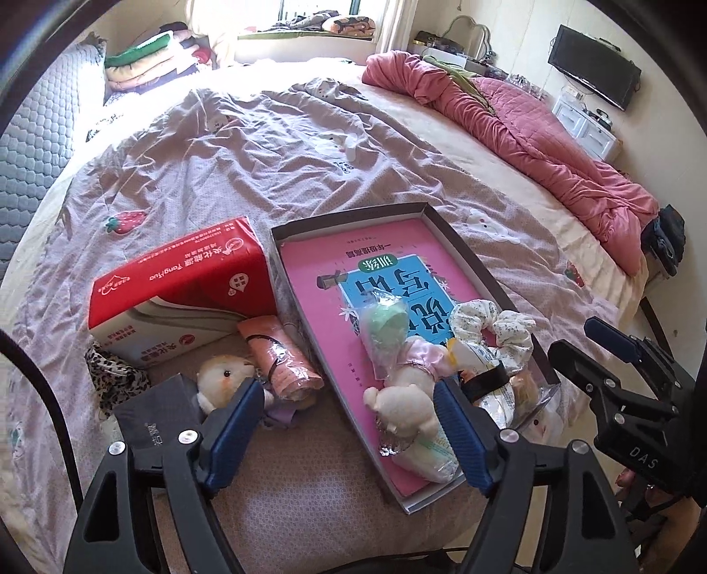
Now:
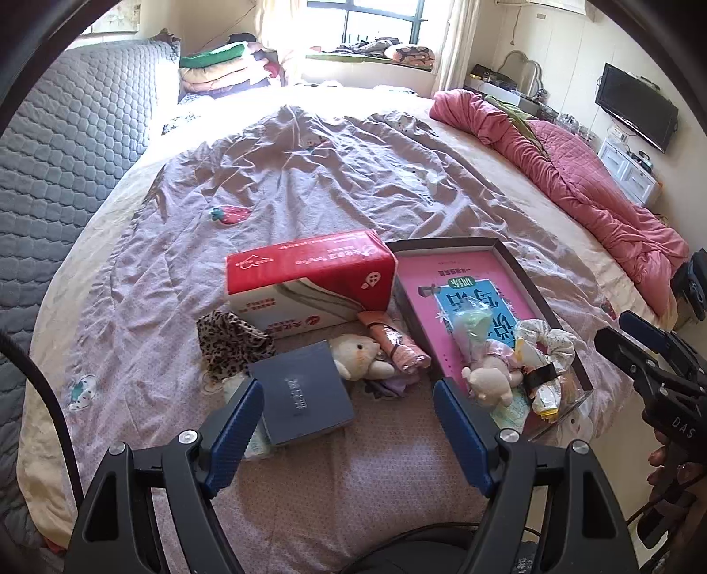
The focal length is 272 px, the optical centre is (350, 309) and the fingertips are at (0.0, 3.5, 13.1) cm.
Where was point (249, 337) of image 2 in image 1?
[110, 376]
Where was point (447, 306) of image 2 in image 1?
[356, 297]
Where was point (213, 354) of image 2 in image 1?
[101, 390]
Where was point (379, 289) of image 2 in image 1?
[253, 292]
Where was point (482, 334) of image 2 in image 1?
[390, 339]
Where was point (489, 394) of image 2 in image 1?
[402, 426]
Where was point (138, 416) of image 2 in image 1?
[58, 460]
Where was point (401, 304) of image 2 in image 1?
[293, 304]
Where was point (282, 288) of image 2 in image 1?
[135, 313]
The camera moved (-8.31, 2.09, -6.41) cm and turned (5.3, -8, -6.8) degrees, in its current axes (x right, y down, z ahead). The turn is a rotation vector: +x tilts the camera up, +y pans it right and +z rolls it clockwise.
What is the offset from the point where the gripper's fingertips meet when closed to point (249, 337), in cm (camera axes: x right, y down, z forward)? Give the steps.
In image 1: (110, 376)
Lens distortion: too large to triangulate
Depth by eye ≈ 23.3 cm
Right of the camera ≈ -9.2 cm
Down from the camera ≈ 2.5 cm
From the fingertips = (right, down, depth) - fingertips = (-9.2, 2.5, 23.3) - (0.0, 3.5, 13.1) = (-9.2, -1.0, 10.2) cm
Is that point where the fingertips would close? no
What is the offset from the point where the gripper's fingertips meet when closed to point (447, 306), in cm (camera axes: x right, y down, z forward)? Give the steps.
In image 1: (356, 297)
Lens distortion: too large to triangulate
Depth by eye ≈ 34.5 cm
Right of the camera ≈ 12.9 cm
Down from the camera ≈ -0.3 cm
From the fingertips = (right, down, depth) - fingertips = (12.9, -0.3, 34.5) - (0.0, 3.5, 13.1) = (12.9, -3.8, 21.4) cm
Is that point where the fingertips would close? no
